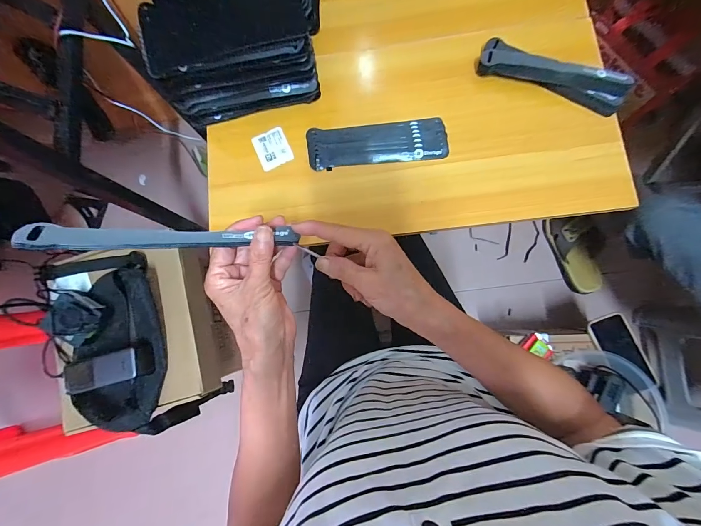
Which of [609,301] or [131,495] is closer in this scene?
[609,301]

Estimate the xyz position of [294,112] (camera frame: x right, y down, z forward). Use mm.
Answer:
(-85, -231, 483)

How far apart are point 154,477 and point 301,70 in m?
2.082

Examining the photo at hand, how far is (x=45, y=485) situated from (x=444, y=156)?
2.269 m

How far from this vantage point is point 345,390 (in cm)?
42.4

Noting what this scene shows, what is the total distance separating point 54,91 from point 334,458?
0.748m

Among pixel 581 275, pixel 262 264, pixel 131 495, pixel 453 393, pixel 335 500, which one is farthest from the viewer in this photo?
pixel 131 495

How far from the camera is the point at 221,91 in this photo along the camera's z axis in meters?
0.444

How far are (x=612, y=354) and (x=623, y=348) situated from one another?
0.025 m

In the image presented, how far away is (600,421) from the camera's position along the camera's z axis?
28.2cm

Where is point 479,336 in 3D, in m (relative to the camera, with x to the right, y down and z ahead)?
(0.112, 0.063, 0.274)

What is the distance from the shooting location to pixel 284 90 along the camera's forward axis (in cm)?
45.3

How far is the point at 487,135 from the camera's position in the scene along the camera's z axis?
445 millimetres

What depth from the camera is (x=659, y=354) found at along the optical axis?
81.1cm

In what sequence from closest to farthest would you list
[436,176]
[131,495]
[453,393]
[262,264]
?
[262,264], [453,393], [436,176], [131,495]

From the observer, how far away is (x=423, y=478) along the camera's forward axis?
21.7 cm

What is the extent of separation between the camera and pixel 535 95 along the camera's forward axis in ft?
1.470

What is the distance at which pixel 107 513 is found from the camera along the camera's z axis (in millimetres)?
1657

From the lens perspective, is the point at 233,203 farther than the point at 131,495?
No

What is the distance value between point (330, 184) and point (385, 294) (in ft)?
0.834

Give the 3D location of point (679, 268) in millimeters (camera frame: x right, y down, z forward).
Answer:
(586, 9, 563)

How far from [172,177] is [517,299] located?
1180 millimetres

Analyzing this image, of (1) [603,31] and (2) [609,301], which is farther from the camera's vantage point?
(2) [609,301]
